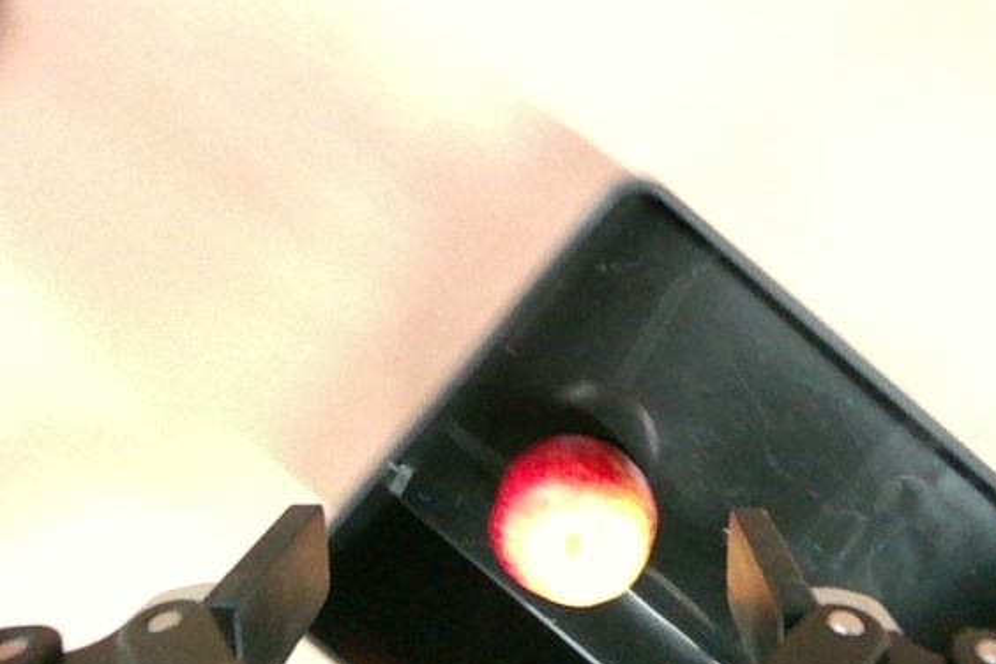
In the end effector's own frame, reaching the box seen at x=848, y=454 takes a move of 14.6 cm to the right, 3.5 cm down and 16.8 cm forward.
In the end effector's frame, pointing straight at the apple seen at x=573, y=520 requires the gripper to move down.
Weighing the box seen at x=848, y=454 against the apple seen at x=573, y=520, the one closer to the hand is the apple.
